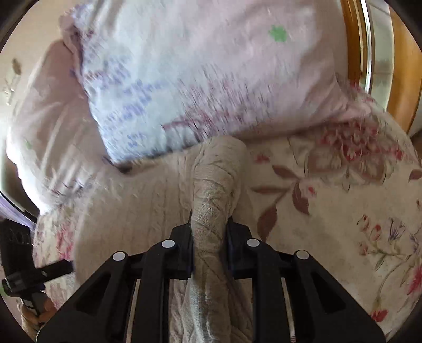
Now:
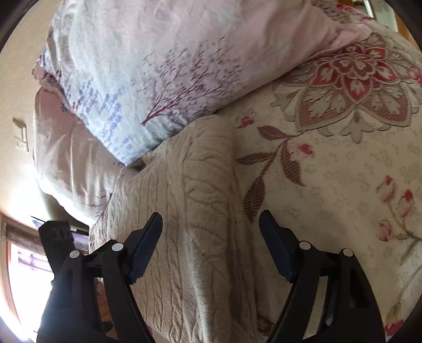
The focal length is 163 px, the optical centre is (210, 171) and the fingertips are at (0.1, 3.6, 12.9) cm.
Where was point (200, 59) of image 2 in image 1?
[252, 93]
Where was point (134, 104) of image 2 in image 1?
[167, 103]
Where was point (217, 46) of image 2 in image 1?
[270, 89]
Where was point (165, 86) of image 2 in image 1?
[209, 102]
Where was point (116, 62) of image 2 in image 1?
[170, 54]
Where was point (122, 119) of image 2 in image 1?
[142, 113]
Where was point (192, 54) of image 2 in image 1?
[248, 86]
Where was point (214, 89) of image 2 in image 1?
[249, 122]
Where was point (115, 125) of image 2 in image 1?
[130, 117]
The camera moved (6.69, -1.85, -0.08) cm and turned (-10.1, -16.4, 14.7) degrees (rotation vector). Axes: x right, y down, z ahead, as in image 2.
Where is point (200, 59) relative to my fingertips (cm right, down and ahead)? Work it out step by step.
In image 1: (252, 93)
Lens distortion: noticeable, but triangulation still works here
Corrected for the turn = (252, 93) rotated by (10.1, 16.4, -14.7) degrees = (284, 25)
Shift in x = 284 - 200 = 84 px
Pixels from centre = 284 - 210 = 74 px
Depth = (focal length · move right - pixels from centre · move ahead) / shift = (163 · 6.69 - 74 · (-0.08)) / 84 = (1090.47 - (-5.92)) / 84 = 1096.39 / 84 = 13.1 cm
Right of the camera ≈ -1.0 cm
Down from the camera ≈ -10.9 cm
From the fingertips = (right, down, depth) - fingertips = (-1.0, -10.9, 13.1) - (0.1, 3.6, 12.9) = (-1.1, -14.5, 0.2) cm
Is that point where the fingertips would close? no
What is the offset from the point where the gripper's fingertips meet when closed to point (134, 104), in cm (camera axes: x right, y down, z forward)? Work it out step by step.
In image 1: (167, 103)
Lens distortion: too large to triangulate
Depth by eye ≈ 16.8 cm
Right of the camera ≈ -9.1 cm
Down from the camera ≈ -8.1 cm
From the fingertips = (right, down, depth) - fingertips = (-9.1, -8.1, 16.8) - (0.1, 3.6, 12.9) = (-9.2, -11.7, 3.9) cm
Is that point where the fingertips would close? no
